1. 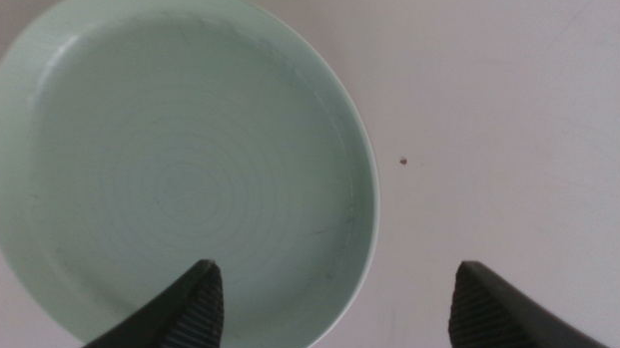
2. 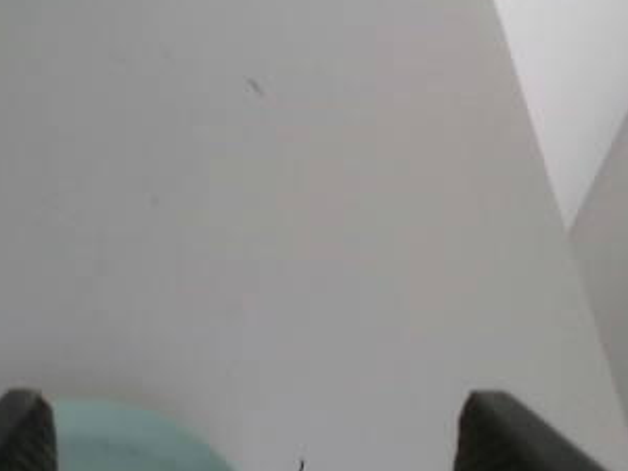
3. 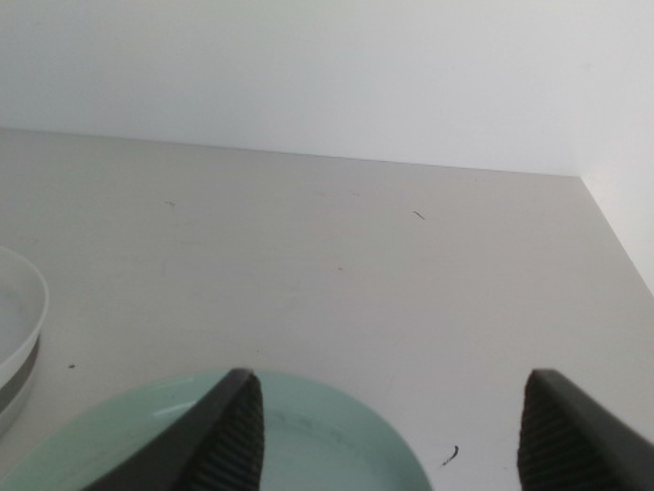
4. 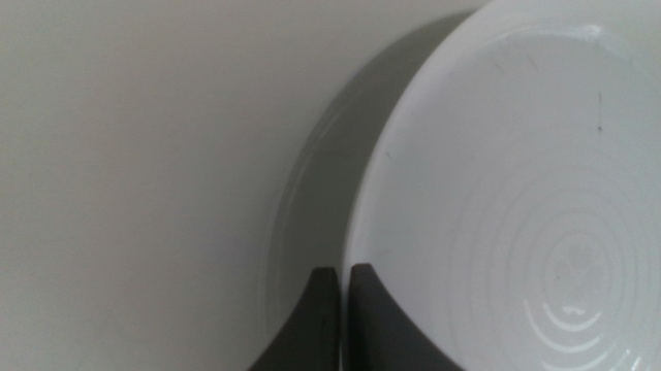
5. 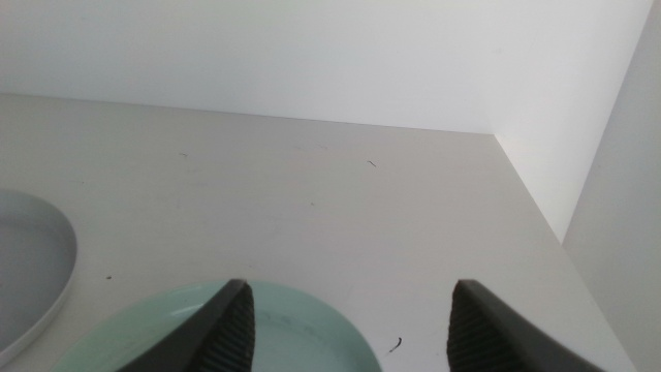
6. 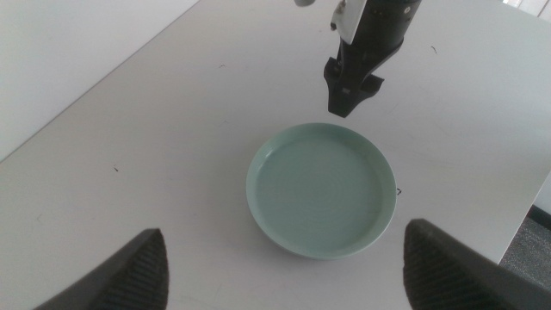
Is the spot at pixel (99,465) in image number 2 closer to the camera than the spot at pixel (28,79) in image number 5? Yes.
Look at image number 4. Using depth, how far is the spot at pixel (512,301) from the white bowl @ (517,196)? 3.2 centimetres.
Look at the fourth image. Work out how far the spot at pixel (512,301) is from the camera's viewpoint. 14.4 centimetres.
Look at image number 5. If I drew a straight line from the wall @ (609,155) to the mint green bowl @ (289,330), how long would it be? 49.2 centimetres.
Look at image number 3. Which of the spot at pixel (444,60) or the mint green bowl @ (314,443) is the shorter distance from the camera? The mint green bowl @ (314,443).
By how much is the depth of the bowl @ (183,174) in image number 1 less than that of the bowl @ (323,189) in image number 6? 29.0 centimetres.
